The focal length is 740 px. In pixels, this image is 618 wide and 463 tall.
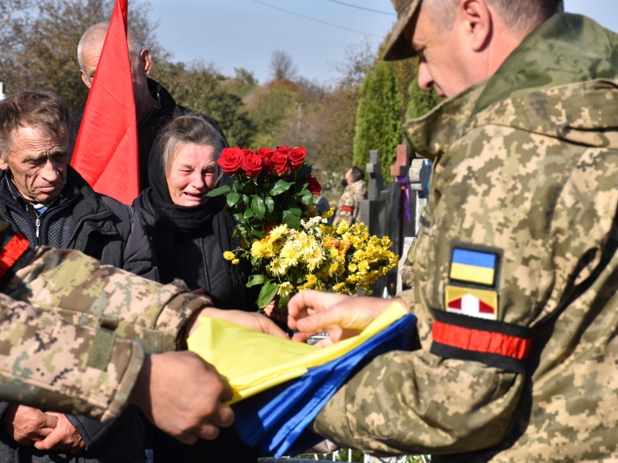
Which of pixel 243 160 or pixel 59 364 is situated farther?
pixel 243 160

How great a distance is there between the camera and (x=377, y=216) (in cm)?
1152

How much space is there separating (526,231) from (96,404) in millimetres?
1120

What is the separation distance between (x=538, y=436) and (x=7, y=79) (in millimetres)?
20655

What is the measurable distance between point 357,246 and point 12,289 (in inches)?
87.9

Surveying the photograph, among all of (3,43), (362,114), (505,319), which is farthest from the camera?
(362,114)

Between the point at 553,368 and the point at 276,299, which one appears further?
the point at 276,299

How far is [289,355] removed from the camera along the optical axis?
2.04 metres

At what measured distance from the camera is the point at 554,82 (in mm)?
1705

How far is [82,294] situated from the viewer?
239 centimetres

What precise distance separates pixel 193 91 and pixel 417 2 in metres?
26.6

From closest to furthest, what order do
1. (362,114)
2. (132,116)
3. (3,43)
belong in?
(132,116) < (3,43) < (362,114)

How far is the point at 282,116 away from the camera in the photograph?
4366 cm

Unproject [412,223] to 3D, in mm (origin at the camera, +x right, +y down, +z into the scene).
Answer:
(2003, -152, 14318)

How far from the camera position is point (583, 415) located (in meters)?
1.71

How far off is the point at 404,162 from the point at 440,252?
13.5 metres

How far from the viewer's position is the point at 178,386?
1.92m

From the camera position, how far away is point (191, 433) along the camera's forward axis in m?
1.96

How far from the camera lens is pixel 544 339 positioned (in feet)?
5.70

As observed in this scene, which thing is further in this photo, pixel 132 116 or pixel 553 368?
pixel 132 116

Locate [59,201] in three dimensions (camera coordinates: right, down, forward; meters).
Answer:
(-1.15, -0.14, 3.36)

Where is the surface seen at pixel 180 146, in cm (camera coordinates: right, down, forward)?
(-74, -49, 422)

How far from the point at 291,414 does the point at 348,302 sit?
446 millimetres
